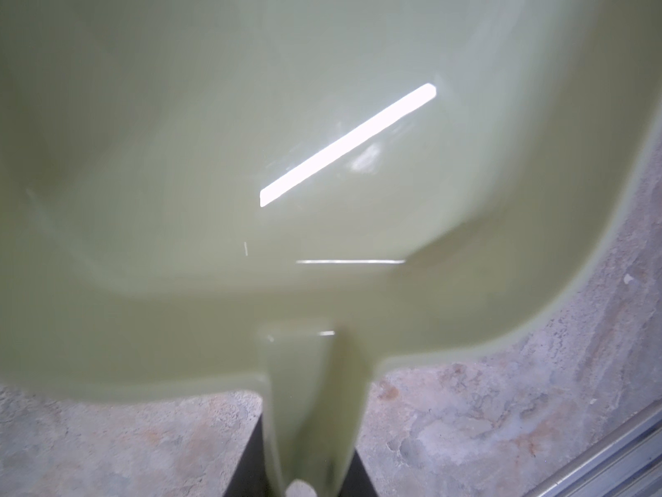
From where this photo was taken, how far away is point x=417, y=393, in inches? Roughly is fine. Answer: 7 in or so.
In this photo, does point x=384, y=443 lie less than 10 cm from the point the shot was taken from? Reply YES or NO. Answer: NO
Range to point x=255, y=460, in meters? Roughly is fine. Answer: About 0.06 m.
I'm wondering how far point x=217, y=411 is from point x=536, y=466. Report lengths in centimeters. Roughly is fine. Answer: I get 24 cm.
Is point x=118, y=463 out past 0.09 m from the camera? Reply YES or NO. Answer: YES
